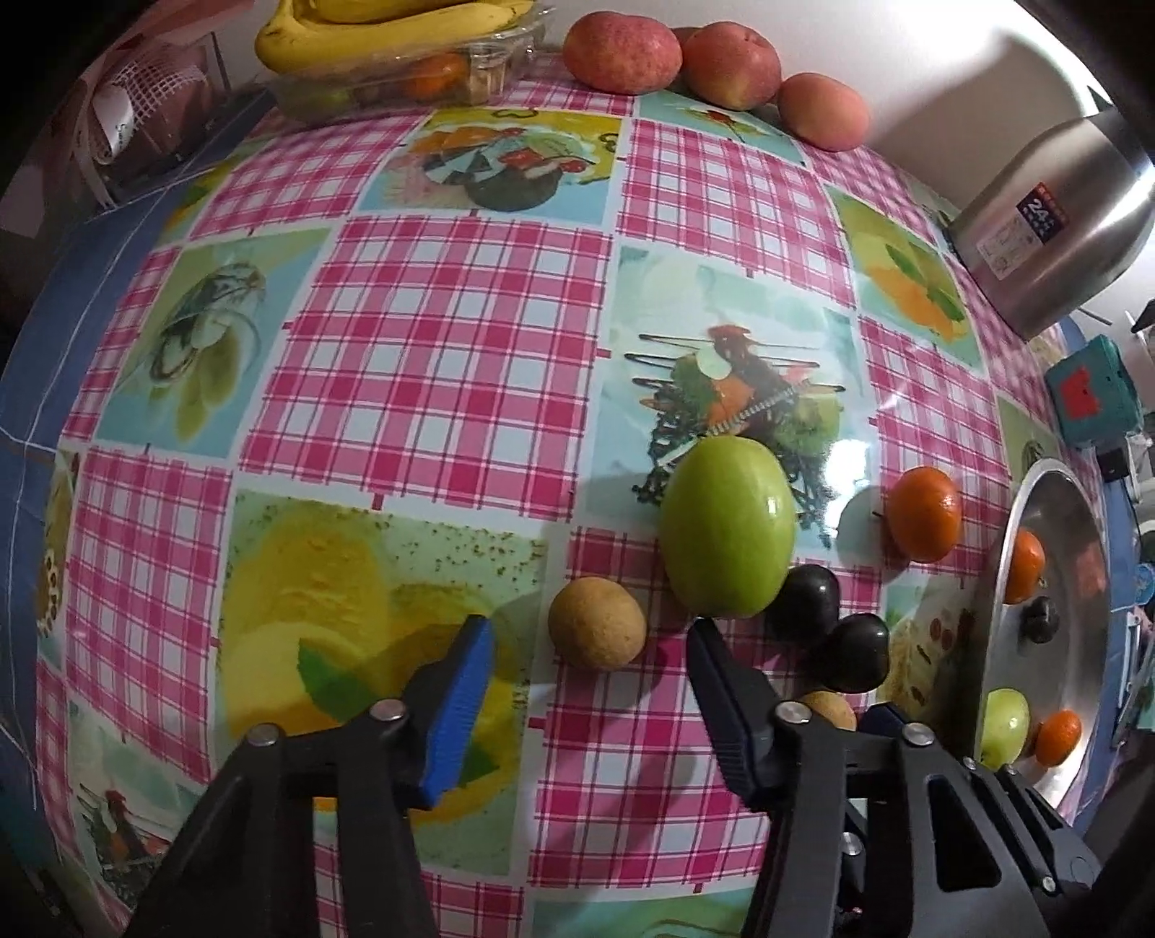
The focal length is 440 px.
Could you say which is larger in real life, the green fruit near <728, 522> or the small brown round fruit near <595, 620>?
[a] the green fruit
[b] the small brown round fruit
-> [a] the green fruit
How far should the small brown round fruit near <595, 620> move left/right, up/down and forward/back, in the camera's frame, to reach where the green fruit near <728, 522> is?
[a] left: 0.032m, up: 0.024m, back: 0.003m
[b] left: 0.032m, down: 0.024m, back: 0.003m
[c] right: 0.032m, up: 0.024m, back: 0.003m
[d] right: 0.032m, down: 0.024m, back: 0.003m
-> [c] right: 0.032m, up: 0.024m, back: 0.003m
